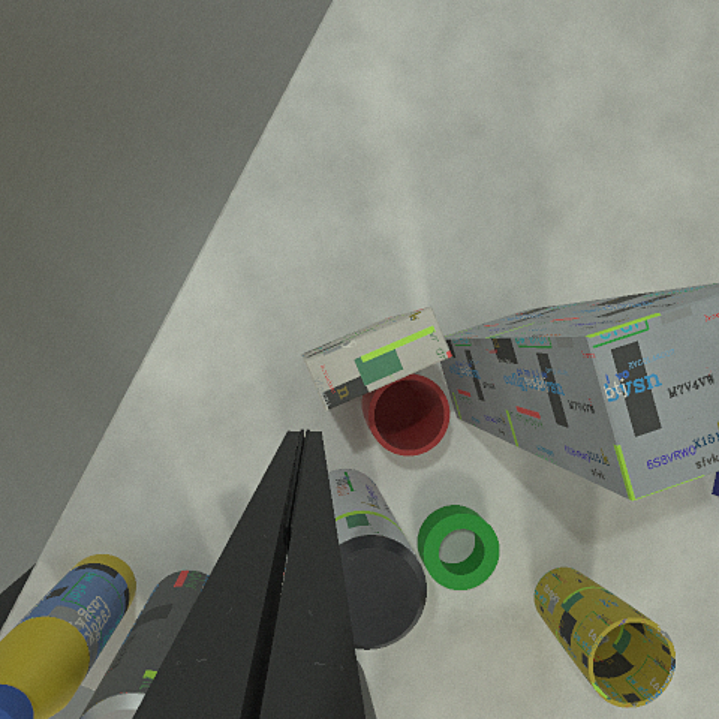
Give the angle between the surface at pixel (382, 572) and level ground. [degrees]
0
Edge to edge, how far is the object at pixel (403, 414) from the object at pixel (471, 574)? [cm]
6.0
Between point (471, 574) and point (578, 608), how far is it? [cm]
6.8
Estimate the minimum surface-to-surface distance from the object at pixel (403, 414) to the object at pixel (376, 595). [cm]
2.7
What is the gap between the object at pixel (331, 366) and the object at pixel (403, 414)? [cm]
0.7
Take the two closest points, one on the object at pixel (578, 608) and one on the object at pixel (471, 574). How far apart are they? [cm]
4.3
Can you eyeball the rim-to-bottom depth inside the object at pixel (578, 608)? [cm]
7.6
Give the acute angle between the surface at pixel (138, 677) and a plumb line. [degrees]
0
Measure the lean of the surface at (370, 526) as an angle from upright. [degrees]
0
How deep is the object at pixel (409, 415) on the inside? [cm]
5.5
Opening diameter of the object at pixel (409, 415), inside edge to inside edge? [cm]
4.2
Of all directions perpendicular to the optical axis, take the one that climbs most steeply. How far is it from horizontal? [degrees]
7
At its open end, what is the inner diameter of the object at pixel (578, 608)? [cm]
4.8
